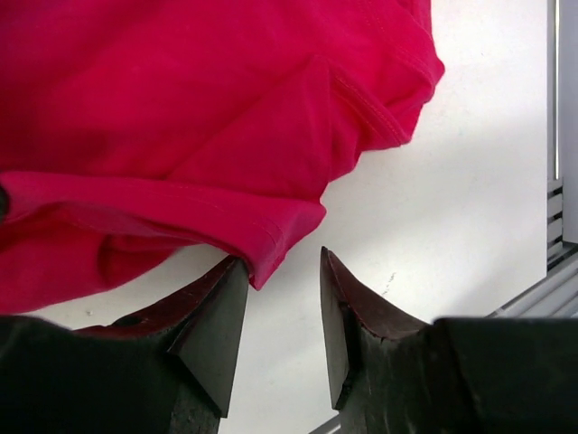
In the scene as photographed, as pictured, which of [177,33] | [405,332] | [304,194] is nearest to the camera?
[405,332]

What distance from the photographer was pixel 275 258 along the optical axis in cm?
16.4

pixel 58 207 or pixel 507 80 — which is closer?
pixel 58 207

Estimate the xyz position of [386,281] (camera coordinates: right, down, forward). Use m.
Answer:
(0.066, 0.048, 0.258)

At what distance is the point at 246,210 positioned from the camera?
0.153 m

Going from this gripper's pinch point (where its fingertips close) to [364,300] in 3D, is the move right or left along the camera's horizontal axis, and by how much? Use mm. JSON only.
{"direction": "right", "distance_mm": 23}

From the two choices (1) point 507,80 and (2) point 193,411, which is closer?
(2) point 193,411

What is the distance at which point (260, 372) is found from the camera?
0.216 metres

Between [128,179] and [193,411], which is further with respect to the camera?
[128,179]

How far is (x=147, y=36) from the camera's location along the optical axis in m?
0.158

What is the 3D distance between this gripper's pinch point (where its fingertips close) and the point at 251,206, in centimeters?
2.7

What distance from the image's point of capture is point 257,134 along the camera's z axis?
0.176 metres

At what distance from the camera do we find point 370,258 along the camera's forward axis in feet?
0.812

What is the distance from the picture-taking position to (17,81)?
13.7 centimetres

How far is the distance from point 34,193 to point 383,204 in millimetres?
197

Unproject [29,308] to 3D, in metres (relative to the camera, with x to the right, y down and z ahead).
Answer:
(-0.099, 0.035, 0.130)

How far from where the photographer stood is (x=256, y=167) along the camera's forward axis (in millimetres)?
176

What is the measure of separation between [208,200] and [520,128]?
0.989 feet

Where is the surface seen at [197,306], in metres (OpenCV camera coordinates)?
(-0.024, 0.023, 0.087)

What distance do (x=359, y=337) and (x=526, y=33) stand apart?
1.147 ft

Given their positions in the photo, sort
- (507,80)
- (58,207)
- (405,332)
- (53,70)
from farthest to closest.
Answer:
1. (507,80)
2. (53,70)
3. (58,207)
4. (405,332)

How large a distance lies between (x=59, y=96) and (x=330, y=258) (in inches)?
5.05

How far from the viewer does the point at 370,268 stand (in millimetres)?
249

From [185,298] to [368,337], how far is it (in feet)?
0.170

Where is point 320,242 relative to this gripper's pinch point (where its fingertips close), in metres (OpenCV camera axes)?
(0.020, -0.001, 0.076)

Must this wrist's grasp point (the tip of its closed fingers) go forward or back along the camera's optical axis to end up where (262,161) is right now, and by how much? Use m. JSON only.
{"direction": "forward", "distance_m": 0.028}

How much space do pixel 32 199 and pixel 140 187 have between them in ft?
0.108
